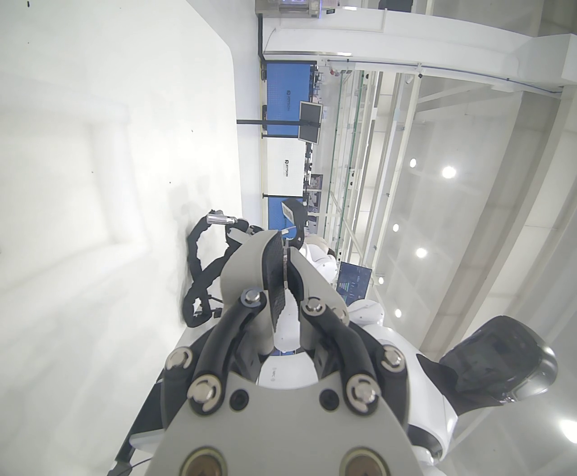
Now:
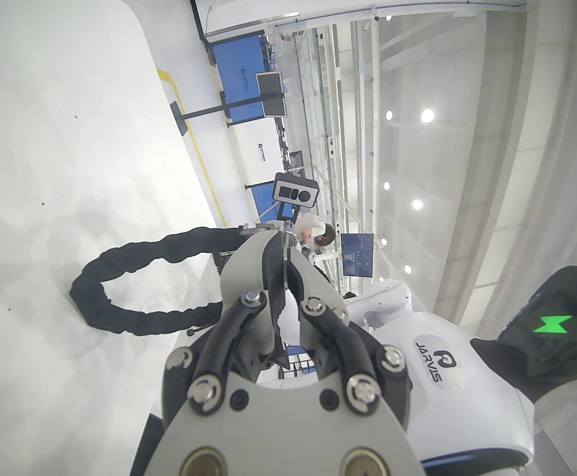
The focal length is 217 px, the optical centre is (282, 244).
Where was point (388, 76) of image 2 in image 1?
[420, 127]
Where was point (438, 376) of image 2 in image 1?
hidden
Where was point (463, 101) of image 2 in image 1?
[483, 167]
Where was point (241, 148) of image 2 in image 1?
[269, 160]
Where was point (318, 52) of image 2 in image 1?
[361, 90]
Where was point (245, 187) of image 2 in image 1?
[263, 196]
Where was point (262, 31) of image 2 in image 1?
[315, 62]
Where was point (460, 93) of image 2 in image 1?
[482, 159]
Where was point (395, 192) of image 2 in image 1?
[402, 236]
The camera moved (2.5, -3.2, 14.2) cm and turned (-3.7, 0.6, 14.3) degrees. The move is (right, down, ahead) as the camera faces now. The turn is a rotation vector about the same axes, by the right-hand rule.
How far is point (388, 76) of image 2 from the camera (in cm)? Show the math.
In image 1: (420, 127)
Lens distortion: too large to triangulate
Depth by eye: about 399.6 cm
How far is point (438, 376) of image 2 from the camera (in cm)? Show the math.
In image 1: hidden, so can't triangulate
Depth by eye: about 33.3 cm
